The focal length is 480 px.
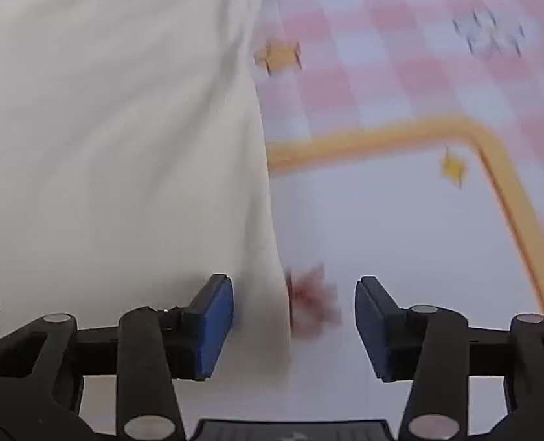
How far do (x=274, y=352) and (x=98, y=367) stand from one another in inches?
3.72

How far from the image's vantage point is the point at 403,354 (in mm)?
95

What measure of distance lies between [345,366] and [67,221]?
5.43 inches

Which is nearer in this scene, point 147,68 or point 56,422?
point 56,422

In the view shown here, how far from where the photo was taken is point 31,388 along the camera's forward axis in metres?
0.064

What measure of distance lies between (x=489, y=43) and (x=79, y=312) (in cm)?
25.3

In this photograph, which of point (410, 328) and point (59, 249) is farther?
point (59, 249)

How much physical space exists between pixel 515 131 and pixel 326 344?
0.137m

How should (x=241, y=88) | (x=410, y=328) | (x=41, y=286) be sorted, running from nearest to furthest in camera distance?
(x=410, y=328) < (x=41, y=286) < (x=241, y=88)

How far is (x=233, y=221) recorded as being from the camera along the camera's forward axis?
197 millimetres

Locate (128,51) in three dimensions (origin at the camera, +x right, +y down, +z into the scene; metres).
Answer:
(-0.086, -0.099, 0.267)

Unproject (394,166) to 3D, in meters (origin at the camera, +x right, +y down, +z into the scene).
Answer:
(0.054, -0.024, 0.209)

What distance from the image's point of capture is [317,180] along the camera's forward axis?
0.210 metres

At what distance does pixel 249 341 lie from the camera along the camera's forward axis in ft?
0.574

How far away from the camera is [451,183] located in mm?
202

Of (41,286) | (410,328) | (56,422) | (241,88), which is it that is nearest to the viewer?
(56,422)

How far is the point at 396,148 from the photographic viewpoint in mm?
214

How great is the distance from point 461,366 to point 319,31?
0.228m

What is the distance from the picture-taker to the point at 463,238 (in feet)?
0.620

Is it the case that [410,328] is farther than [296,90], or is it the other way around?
[296,90]

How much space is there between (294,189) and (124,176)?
0.080m

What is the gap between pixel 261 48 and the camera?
0.841 feet

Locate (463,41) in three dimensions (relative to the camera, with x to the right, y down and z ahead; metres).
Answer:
(0.108, -0.100, 0.245)
